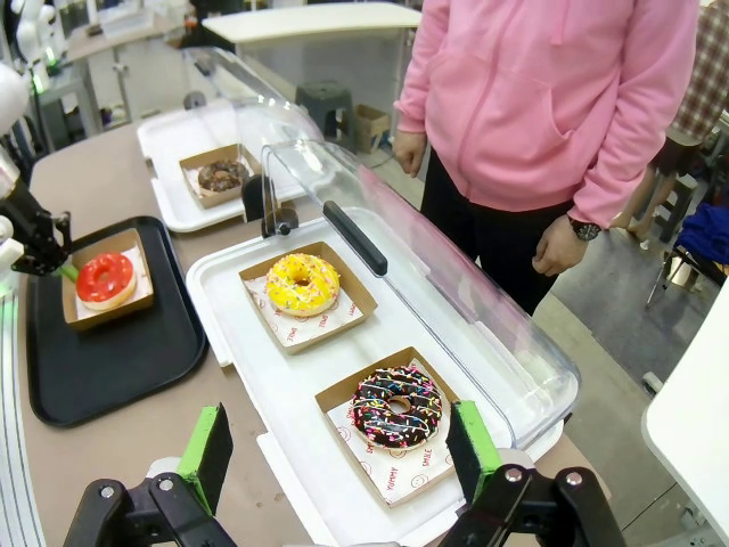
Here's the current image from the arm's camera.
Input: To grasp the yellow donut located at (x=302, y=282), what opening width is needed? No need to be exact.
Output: 91 millimeters
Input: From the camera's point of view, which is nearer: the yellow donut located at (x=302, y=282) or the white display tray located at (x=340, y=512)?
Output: The white display tray
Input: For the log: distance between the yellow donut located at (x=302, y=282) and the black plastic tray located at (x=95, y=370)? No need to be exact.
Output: 302 millimeters
